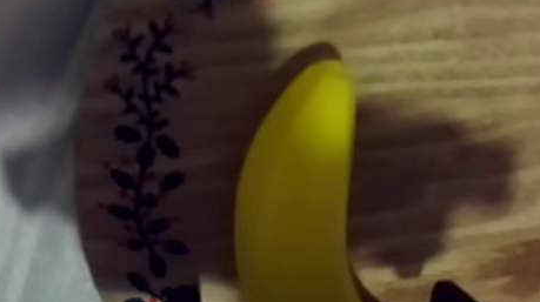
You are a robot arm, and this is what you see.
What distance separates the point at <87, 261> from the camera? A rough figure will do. Maybe 146 mm.
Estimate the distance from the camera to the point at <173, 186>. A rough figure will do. I'd say 135 mm.
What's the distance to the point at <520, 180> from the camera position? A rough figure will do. Roughly 136 mm.
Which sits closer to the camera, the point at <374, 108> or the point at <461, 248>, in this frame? The point at <374, 108>, it seems.
